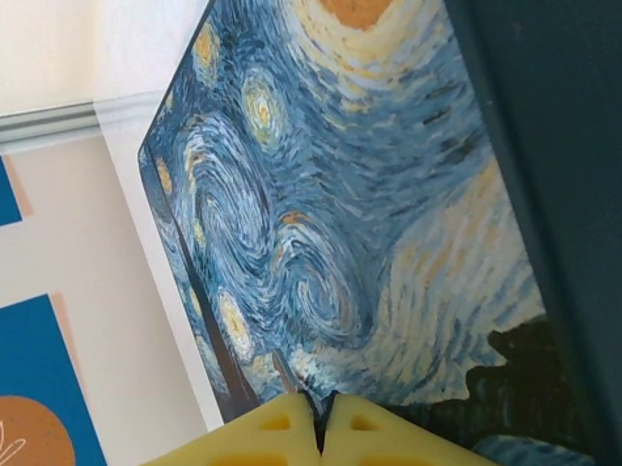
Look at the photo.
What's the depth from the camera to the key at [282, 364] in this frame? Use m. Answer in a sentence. The depth is 0.12 m.
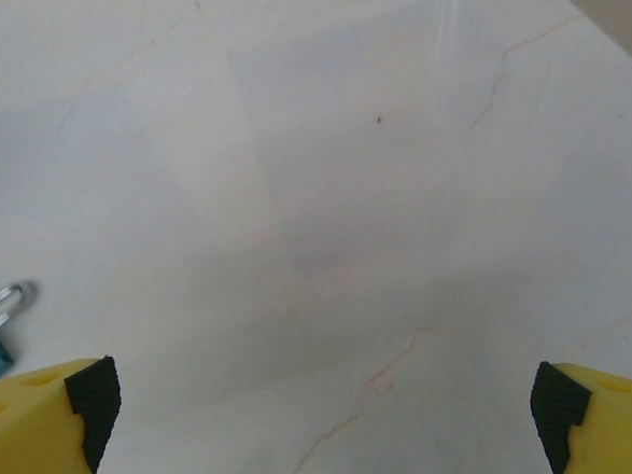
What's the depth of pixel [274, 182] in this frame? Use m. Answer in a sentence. The depth is 0.23 m.
